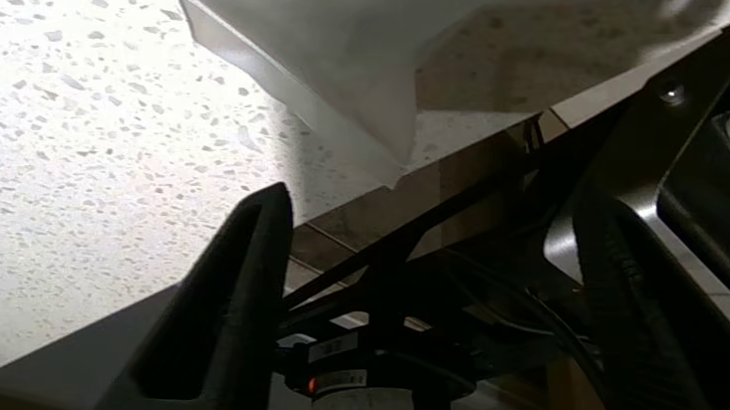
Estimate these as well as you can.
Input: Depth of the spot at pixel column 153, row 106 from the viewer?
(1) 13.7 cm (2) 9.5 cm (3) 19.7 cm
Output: 3
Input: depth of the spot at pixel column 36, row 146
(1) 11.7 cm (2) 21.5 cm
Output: 2
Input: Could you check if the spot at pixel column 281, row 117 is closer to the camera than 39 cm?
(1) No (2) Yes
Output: 2
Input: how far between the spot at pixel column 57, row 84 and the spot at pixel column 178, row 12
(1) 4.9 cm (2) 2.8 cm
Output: 1
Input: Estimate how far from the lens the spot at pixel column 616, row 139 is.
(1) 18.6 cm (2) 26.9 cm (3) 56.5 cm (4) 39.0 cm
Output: 2
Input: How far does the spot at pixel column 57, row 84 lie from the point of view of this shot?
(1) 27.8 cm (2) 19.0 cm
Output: 2
